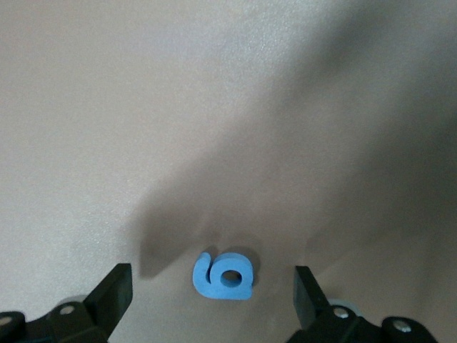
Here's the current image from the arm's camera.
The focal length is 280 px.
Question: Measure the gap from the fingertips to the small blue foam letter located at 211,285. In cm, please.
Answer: 1.4 centimeters

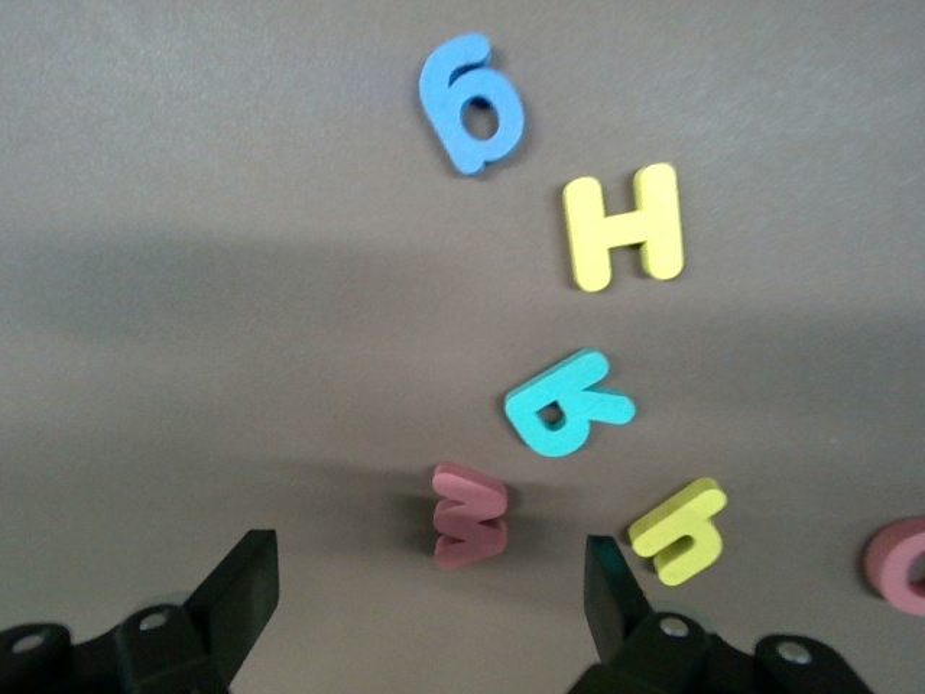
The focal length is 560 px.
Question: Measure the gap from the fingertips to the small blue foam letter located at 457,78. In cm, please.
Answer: 13.8 centimeters

